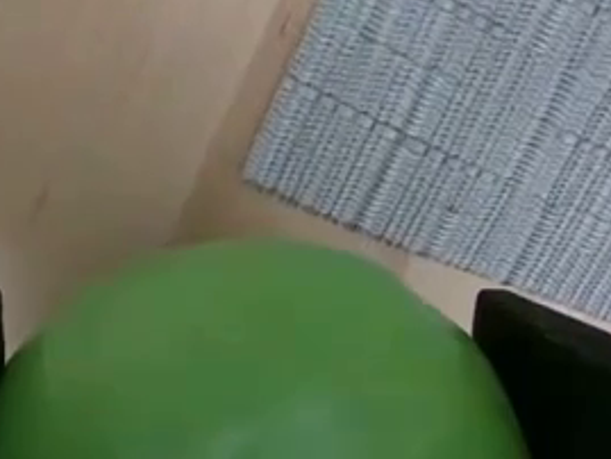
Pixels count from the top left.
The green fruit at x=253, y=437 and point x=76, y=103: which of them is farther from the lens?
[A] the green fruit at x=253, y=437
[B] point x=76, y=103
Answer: B
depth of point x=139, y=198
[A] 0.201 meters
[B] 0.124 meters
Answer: B
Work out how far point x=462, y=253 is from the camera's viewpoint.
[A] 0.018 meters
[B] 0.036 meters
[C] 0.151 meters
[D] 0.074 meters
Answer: C
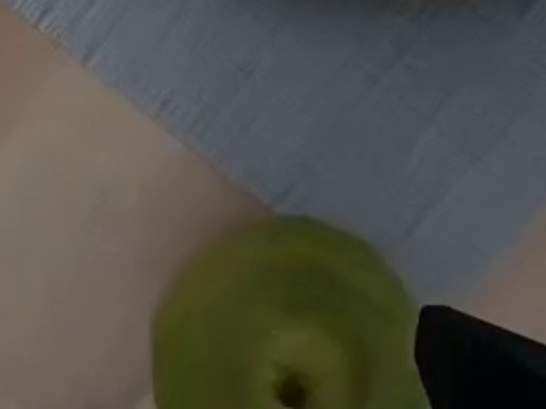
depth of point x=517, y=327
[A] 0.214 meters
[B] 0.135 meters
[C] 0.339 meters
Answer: A
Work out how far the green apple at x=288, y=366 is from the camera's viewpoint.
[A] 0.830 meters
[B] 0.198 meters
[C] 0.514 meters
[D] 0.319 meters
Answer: B
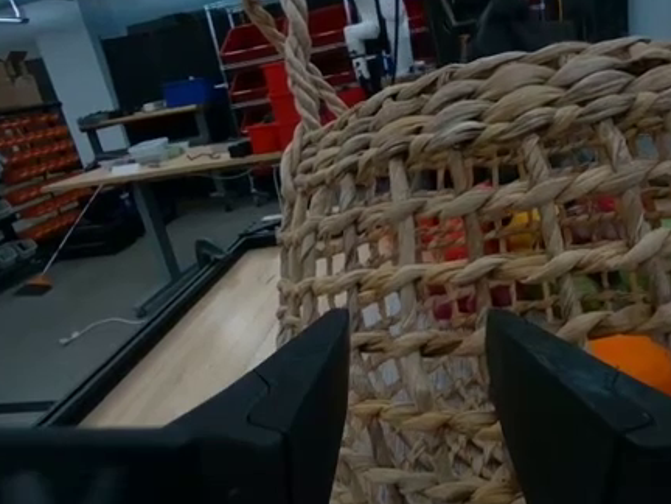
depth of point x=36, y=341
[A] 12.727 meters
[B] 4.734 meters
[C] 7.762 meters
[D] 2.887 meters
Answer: D
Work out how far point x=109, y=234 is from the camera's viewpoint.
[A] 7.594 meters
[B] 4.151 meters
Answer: B
